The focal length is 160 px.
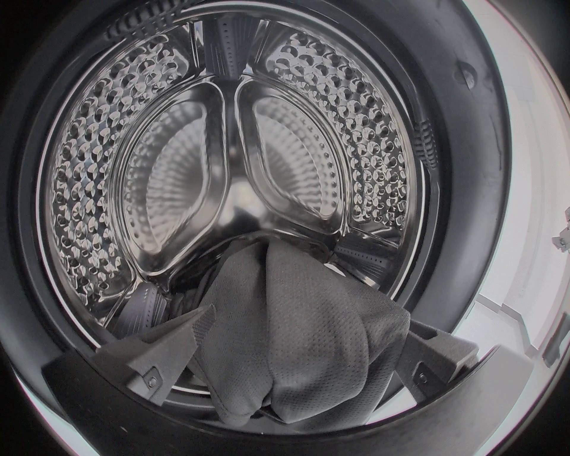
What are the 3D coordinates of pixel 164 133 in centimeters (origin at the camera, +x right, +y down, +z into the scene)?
(-19.3, -15.3, 18.6)

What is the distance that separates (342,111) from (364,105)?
1.62 inches

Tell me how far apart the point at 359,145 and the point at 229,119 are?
0.23 meters

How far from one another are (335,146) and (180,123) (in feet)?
0.93

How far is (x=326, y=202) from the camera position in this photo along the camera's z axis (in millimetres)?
326

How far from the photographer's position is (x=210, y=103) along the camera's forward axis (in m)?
0.19

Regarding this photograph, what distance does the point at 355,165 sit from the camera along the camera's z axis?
0.27 metres

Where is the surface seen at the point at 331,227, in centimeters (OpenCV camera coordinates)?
(10.7, 0.1, 33.7)

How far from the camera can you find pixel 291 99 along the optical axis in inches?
8.81

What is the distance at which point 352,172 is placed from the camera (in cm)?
28.6

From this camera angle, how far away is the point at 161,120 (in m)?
0.17

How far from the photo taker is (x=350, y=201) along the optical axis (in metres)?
0.32

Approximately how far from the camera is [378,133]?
189 millimetres

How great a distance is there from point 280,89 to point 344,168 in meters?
0.19

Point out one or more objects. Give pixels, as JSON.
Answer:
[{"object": "grey mesh garment", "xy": [308, 345]}, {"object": "steel drum", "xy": [178, 177]}]
